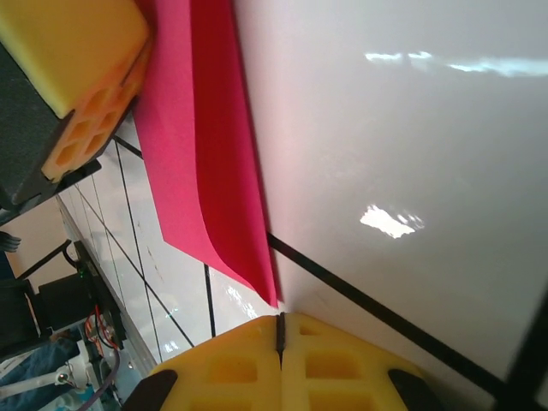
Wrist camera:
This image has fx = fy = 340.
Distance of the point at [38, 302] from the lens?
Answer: It's about 41.4 centimeters away.
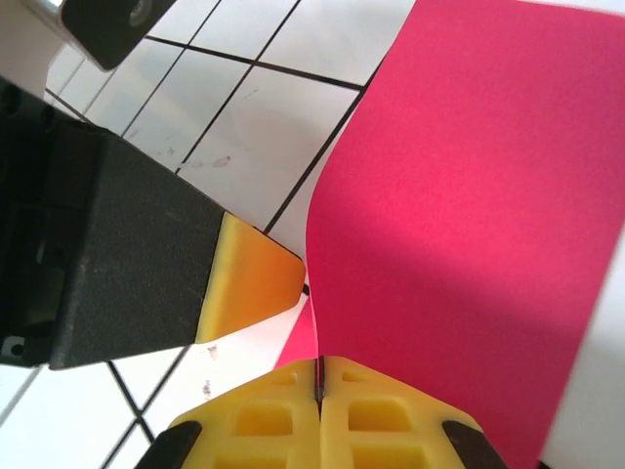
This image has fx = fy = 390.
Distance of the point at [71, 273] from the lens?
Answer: It's about 9.4 centimeters away.
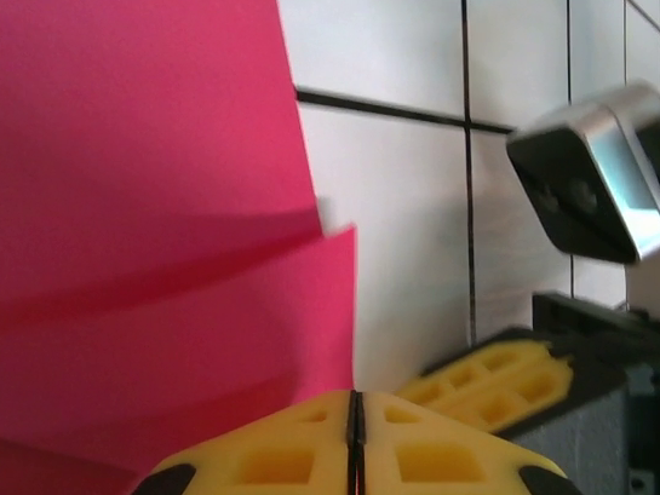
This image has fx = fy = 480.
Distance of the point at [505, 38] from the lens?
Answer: It's about 18.6 centimeters away.
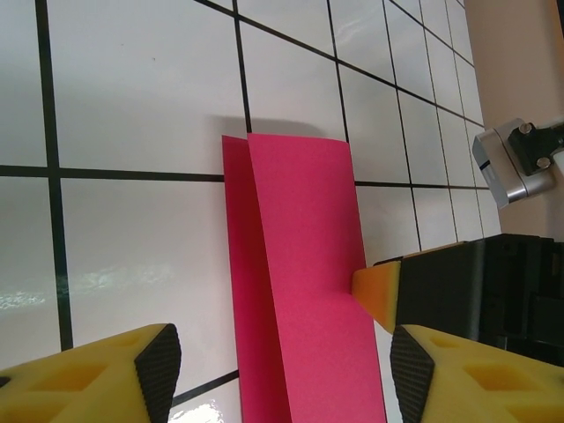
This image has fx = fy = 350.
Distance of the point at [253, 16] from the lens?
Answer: It's about 21.8 centimeters away.
